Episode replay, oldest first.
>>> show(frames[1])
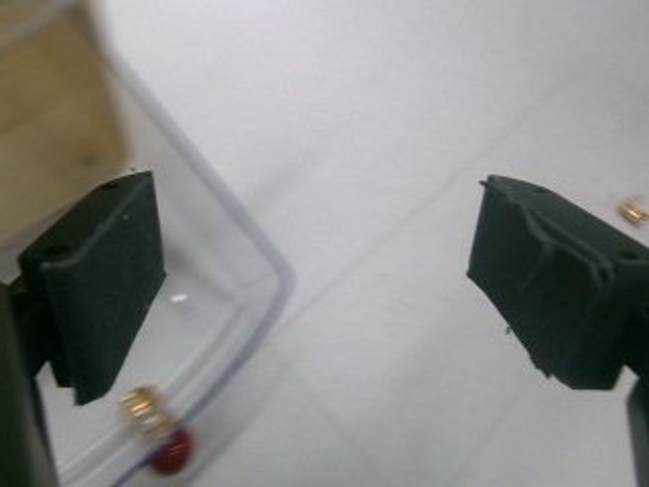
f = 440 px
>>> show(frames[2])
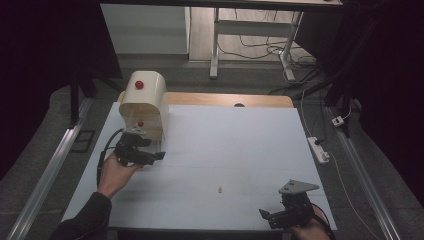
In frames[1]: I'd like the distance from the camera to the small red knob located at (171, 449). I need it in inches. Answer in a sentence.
The camera's distance to the small red knob located at (171, 449) comes out to 5.3 inches.
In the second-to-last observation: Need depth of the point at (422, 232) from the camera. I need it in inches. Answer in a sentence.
Relative to the camera, the point at (422, 232) sits at a depth of 8.9 inches.
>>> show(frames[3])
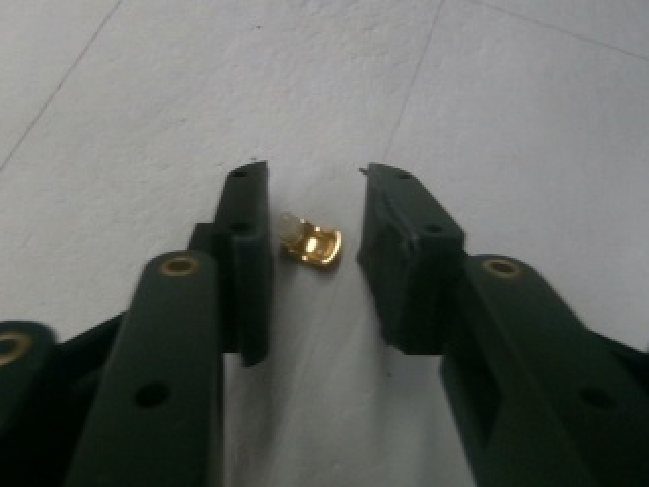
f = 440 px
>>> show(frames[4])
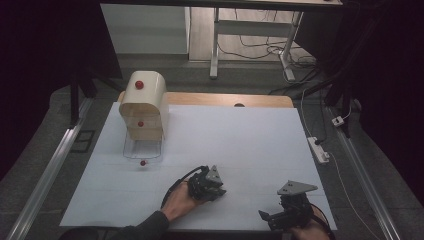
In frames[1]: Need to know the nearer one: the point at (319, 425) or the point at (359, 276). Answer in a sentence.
Weighing the point at (319, 425) against the point at (359, 276) for camera distance, the nearer is the point at (319, 425).
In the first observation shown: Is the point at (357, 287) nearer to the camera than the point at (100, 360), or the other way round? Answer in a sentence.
Of the point at (100, 360) and the point at (357, 287), the lower depth value goes to the point at (100, 360).
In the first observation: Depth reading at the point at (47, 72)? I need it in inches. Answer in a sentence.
Along the camera's viewing axis, the point at (47, 72) is 7.6 inches out.
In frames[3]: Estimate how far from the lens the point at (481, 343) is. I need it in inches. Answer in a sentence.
The camera sees the point at (481, 343) at a depth of 2.8 inches.
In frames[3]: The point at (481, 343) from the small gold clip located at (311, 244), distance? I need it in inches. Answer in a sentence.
Measured in 3D, the distance from the point at (481, 343) to the small gold clip located at (311, 244) is 1.9 inches.
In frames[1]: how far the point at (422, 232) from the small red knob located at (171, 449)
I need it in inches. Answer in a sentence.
The distance from the point at (422, 232) to the small red knob located at (171, 449) is 5.9 inches.
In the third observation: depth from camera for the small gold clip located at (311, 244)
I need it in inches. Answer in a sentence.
The z-distance from the camera to the small gold clip located at (311, 244) is 4.2 inches.
